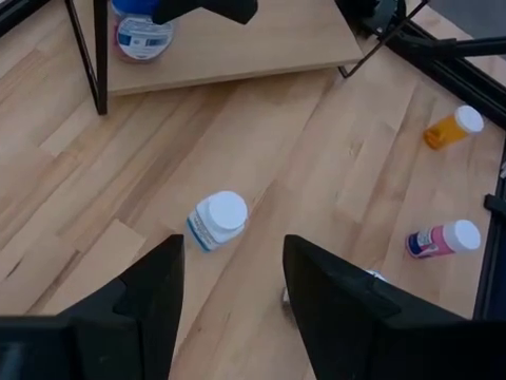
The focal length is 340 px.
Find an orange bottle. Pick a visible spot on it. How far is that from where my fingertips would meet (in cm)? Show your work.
Where the fingertips would meet: at (237, 252), depth ~ 11.0 cm
Orange bottle: at (462, 125), depth ~ 50.3 cm
Ahead = object depth - fingertip depth = 50.3 - 11.0 = 39.3 cm
Right of the fingertips ~ 37.2 cm
Down from the fingertips ~ -12.0 cm
Straight-line distance = sqrt(ahead**2 + right**2 + down**2) = sqrt(39.3**2 + 37.2**2 + (-12.0)**2) = 55.4 cm
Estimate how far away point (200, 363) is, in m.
0.35
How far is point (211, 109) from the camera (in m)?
0.47
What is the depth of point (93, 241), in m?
0.37
